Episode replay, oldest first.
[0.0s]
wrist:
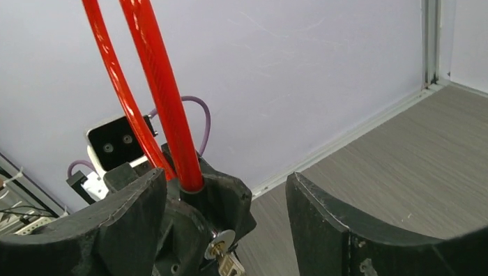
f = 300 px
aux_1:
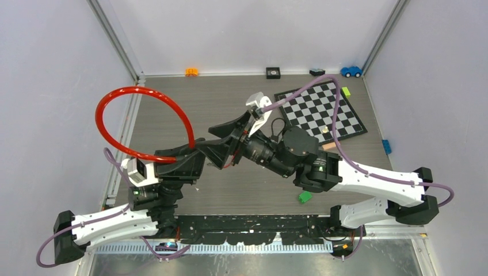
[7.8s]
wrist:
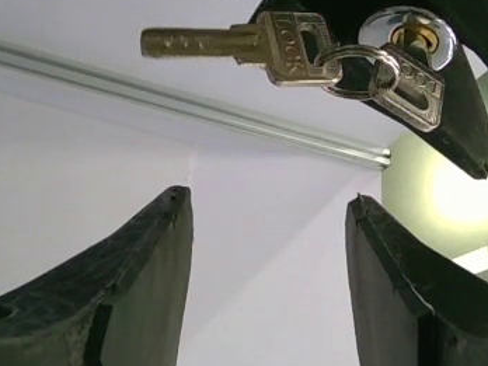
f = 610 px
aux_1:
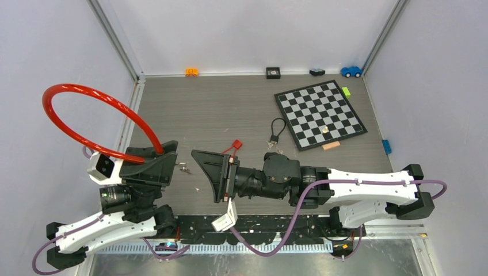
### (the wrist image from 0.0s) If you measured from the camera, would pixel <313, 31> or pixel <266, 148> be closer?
pixel <313, 31>

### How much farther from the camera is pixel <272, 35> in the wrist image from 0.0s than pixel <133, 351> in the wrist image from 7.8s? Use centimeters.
56.9 centimetres

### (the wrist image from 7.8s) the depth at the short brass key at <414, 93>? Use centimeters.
15.3 centimetres

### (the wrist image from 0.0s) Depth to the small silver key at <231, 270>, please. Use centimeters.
18.1 centimetres

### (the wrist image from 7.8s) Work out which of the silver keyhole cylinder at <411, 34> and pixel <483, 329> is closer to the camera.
pixel <483, 329>

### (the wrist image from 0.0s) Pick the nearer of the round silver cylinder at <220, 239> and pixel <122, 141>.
the round silver cylinder at <220, 239>

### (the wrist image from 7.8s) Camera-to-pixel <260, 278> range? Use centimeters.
93.6 centimetres

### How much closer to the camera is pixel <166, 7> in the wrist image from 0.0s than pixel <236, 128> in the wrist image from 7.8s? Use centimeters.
46.0 centimetres

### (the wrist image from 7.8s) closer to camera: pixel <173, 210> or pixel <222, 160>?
pixel <173, 210>

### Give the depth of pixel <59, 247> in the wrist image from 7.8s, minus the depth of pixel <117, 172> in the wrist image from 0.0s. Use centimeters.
62.1 centimetres

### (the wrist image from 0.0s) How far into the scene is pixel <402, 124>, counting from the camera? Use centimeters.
76.9 centimetres

